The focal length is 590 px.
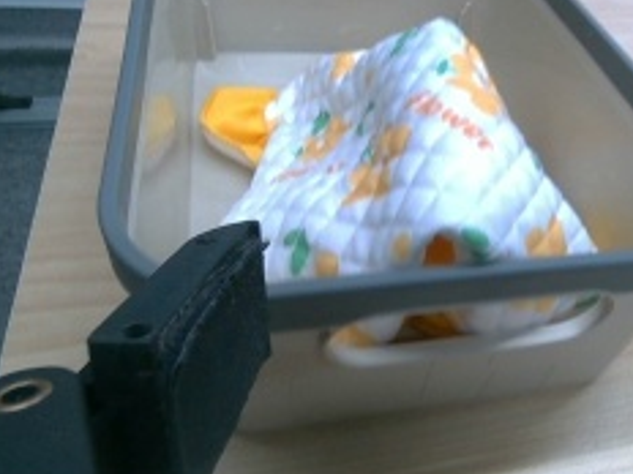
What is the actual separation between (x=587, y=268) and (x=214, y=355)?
11.0cm

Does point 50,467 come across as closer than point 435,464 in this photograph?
Yes

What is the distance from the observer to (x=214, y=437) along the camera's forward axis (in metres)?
0.081

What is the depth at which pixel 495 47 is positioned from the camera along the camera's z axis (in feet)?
1.122

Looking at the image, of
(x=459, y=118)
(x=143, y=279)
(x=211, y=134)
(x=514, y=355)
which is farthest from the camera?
(x=211, y=134)

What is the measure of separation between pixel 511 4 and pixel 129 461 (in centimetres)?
32.3

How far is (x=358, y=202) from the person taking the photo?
17.9 cm

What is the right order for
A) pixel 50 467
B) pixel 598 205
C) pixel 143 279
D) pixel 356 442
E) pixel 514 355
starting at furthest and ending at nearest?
1. pixel 598 205
2. pixel 356 442
3. pixel 514 355
4. pixel 143 279
5. pixel 50 467

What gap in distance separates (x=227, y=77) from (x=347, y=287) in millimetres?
240

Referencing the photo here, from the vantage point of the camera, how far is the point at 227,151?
29.1cm

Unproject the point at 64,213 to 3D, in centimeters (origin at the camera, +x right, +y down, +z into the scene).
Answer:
(-10.9, -1.1, 28.2)

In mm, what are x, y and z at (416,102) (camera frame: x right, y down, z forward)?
(30, -41, 174)

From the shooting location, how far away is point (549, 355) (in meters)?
0.193

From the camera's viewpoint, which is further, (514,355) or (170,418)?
(514,355)

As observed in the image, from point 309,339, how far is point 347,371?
2.7 centimetres

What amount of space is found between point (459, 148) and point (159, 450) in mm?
115

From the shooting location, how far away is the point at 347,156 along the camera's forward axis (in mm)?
216

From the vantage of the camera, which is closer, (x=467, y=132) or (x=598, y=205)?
(x=467, y=132)

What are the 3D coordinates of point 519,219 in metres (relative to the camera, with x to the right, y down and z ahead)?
(0.055, -0.005, 0.154)

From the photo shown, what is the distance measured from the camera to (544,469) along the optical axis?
0.203 metres

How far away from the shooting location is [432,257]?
5.87 inches

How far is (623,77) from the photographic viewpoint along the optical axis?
0.743 ft

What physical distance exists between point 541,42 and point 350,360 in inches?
8.15
